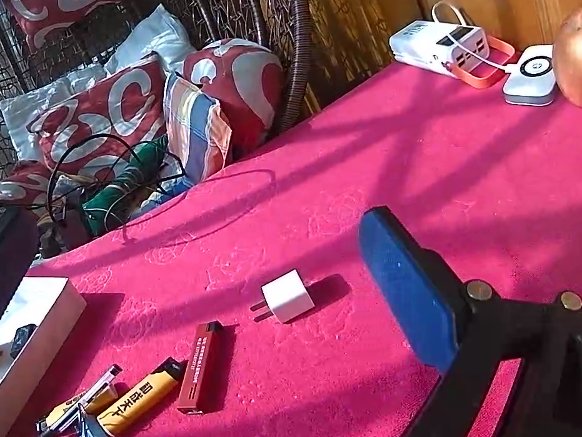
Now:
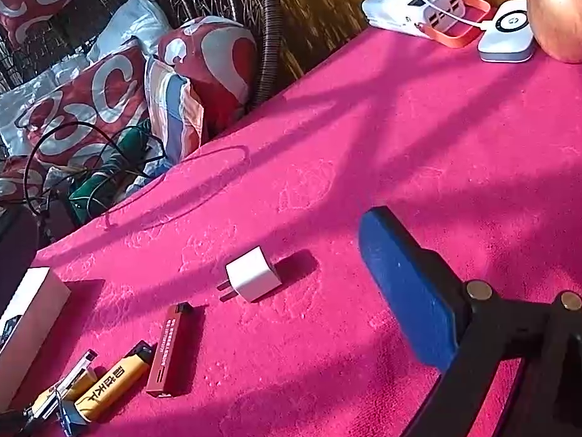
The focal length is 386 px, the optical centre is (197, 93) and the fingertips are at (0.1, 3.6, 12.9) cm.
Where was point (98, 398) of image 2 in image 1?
[123, 413]
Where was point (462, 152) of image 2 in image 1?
[488, 187]
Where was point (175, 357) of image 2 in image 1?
[208, 374]
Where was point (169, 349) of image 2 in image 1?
[200, 366]
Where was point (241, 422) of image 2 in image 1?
out of view
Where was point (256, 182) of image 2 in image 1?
[284, 206]
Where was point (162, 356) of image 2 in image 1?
[194, 373]
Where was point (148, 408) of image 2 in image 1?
[176, 424]
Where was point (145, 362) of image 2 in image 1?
[174, 379]
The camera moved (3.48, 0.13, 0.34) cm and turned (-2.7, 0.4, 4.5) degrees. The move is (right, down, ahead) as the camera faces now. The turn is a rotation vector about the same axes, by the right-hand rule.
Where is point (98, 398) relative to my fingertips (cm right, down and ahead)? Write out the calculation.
Same point in image 1: (123, 413)
Lens distortion: too large to triangulate
Depth by eye ≈ 20.2 cm
Right of the camera ≈ -7.0 cm
Down from the camera ≈ 21.4 cm
From the fingertips = (right, down, depth) − fingertips = (-7.0, 21.4, 20.2) − (0.1, 3.6, 12.9) = (-7.1, 17.8, 7.3) cm
If I closed now, would that point be between the fingertips? no
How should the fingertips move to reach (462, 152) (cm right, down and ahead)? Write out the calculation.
Same point in image 1: (488, 187)
Lens distortion: too large to triangulate
Depth by eye ≈ 22.9 cm
Right of the camera ≈ 19.1 cm
Down from the camera ≈ 4.2 cm
From the fingertips = (right, down, depth) − fingertips = (19.1, 4.2, 22.9) − (0.1, 3.6, 12.9) = (19.0, 0.6, 10.0) cm
If I closed now, would that point be between the fingertips? no
